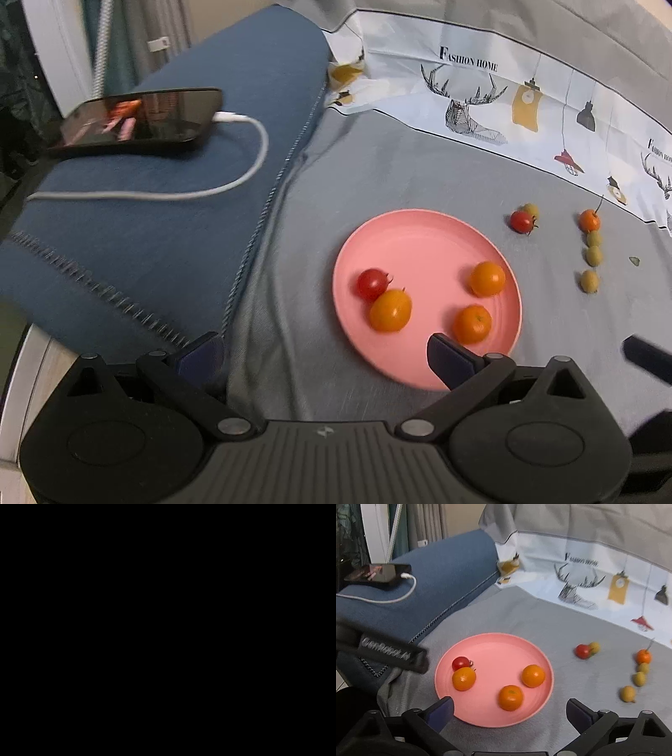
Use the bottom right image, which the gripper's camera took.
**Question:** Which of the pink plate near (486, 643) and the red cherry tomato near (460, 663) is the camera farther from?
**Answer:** pink plate

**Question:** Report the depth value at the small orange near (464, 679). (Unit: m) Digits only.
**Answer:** 0.299

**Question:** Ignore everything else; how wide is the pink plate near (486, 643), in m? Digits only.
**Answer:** 0.195

